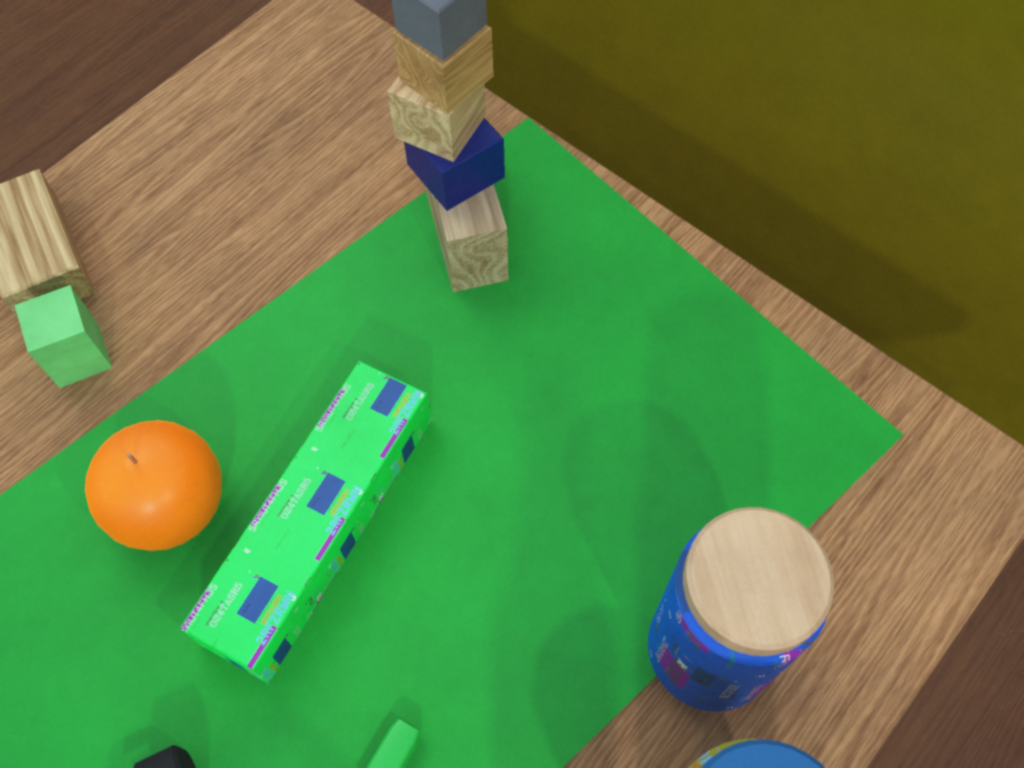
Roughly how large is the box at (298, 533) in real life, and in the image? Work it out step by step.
Physical size: about 17.8 cm
Edge pixels: (223, 657), (395, 378)
Size in pixels = sqrt((395 - 223)^2 + (657 - 378)^2) = 328 px
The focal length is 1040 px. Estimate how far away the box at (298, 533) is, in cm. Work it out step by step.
Distance from the camera = focal length * physical size / size in pixels = 1040 * 17.8 / 328 = 56.4 cm
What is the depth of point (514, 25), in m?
0.980
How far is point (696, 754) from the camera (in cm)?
54.5
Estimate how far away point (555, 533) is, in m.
0.599
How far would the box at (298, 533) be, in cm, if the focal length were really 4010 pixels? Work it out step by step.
Distance from the camera = focal length * physical size / size in pixels = 4010 * 17.8 / 328 = 217.6 cm
